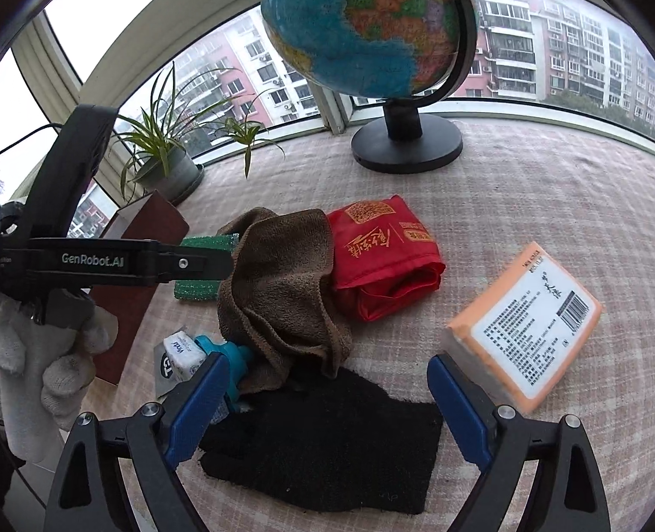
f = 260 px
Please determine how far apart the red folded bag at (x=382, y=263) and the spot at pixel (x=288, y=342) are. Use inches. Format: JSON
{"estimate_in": 3.7}
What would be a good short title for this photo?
Robot gripper over a windowside table
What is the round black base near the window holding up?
A globe
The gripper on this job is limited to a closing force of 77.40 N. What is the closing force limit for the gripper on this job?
The closing force limit is 77.40 N.
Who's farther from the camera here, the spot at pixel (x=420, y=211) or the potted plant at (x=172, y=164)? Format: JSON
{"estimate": "potted plant at (x=172, y=164)"}
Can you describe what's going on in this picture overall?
A robot gripper with blue pads reaches over a checked cloth surface by a curved window. Cloths, a red bag, a green sponge and an orange packet lie on it, with a globe and a potted plant near the glass. Apartment buildings are visible outside, and a second gripper arm is on the left.
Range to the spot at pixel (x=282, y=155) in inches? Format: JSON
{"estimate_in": 18.4}
